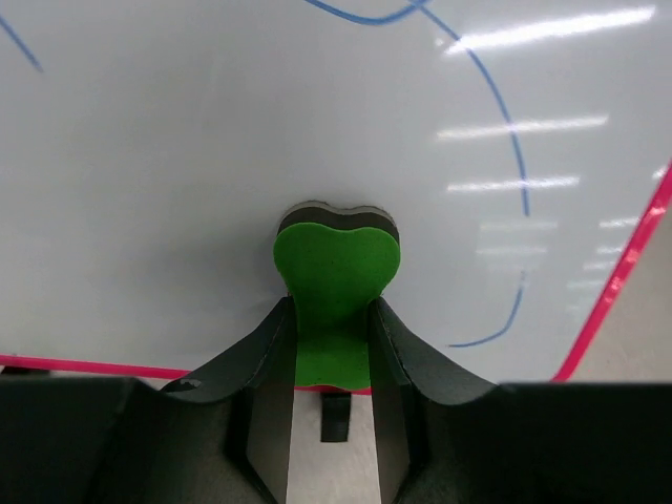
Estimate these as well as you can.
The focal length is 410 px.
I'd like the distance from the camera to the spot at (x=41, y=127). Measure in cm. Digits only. 12.2
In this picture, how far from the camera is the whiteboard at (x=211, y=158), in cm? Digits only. 12.9
